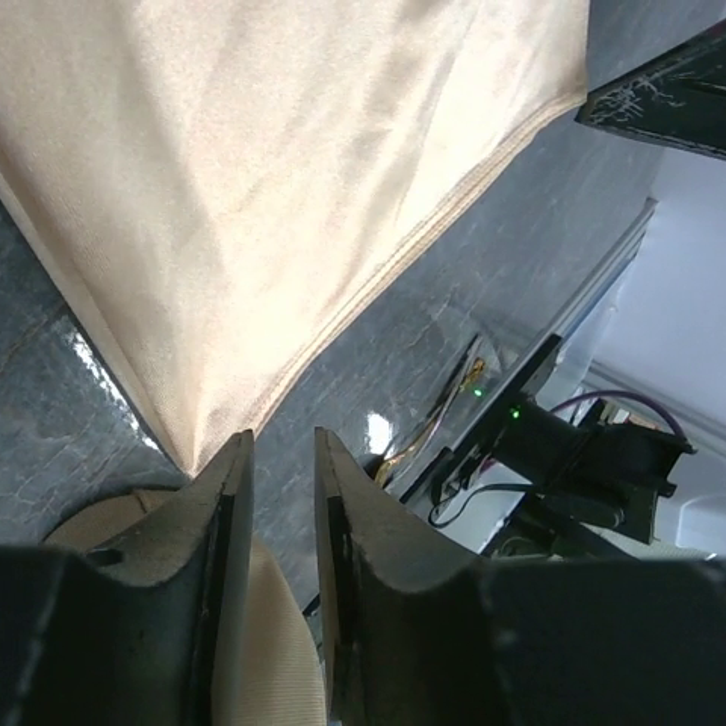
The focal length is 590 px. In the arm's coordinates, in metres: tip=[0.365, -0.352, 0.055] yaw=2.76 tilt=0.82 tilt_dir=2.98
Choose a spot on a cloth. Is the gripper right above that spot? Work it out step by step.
Cloth: pixel (221, 173)
Spot straight below the gripper: (181, 366)
Offset right in the image ≈ 0.022 m
Offset up in the image ≈ 0.051 m
Image right, in the arm's axes = (cos(yaw), sin(yaw)) = (cos(2.76), sin(2.76)) = (-0.928, 0.372)
Image up, in the arm's axes = (-sin(yaw), cos(yaw)) = (-0.372, -0.928)
Move = offset right × image right + offset up × image up = 0.022 × (-0.928, 0.372) + 0.051 × (-0.372, -0.928) = (-0.039, -0.039) m
New position = tip + move = (0.365, -0.352) + (-0.039, -0.039) = (0.326, -0.391) m
Distance to move = √((-0.039)² + (-0.039)²) = 0.055 m
Lined up (within 0.02 m)? 0.055 ≥ 0.02, so no
